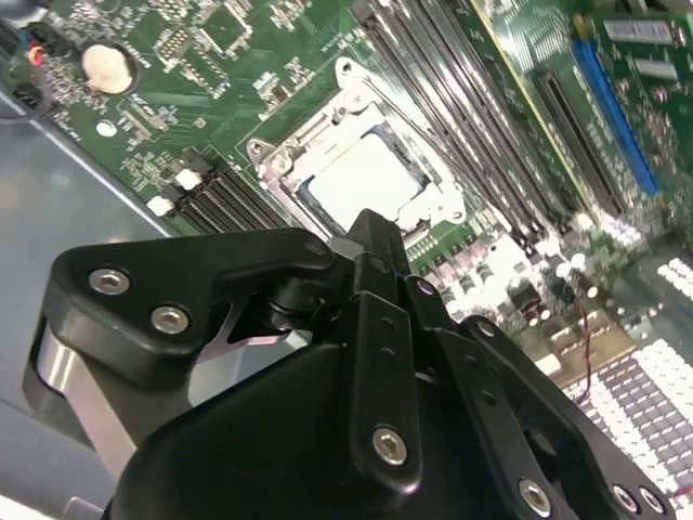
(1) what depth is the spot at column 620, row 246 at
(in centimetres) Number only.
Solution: 24.7
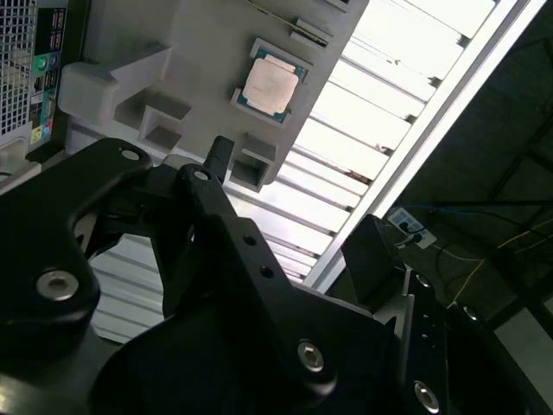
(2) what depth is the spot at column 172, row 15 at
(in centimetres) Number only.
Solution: 29.8
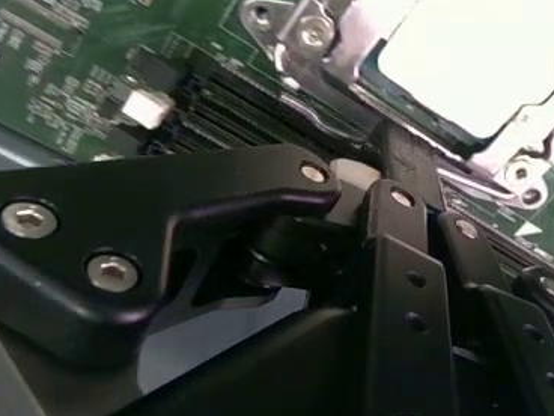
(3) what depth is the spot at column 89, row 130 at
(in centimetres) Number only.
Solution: 16.7
